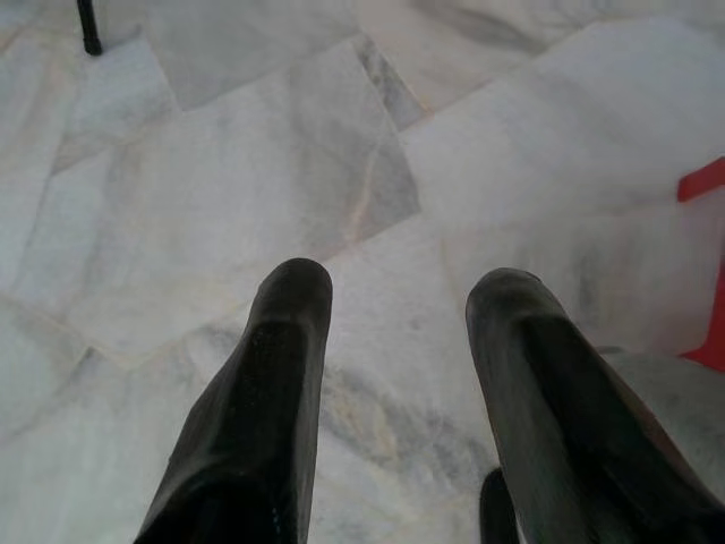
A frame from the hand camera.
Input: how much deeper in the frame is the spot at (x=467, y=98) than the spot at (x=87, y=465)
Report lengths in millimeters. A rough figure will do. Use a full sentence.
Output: The distance from the camera to the spot at (x=467, y=98) exceeds that to the spot at (x=87, y=465) by 132 mm.
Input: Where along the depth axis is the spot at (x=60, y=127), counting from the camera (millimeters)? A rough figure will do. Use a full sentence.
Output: The spot at (x=60, y=127) has a depth from the camera of 715 mm.
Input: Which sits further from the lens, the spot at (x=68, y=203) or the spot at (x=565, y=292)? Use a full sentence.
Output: Given the spot at (x=565, y=292) and the spot at (x=68, y=203), the farther one from the lens is the spot at (x=68, y=203).
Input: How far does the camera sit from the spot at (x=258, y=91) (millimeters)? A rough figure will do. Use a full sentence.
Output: Along the camera's viewing axis, the spot at (x=258, y=91) is 699 mm out.
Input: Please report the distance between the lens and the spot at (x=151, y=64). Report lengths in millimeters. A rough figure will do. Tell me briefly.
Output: The camera depth at the spot at (x=151, y=64) is 744 mm.
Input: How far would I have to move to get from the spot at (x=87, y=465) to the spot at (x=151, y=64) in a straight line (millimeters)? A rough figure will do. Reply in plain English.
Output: Straight-line distance, the spot at (x=87, y=465) to the spot at (x=151, y=64): 605 mm.
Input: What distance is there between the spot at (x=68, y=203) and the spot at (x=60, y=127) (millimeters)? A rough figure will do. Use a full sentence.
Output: The spot at (x=68, y=203) and the spot at (x=60, y=127) sit about 148 mm from each other.
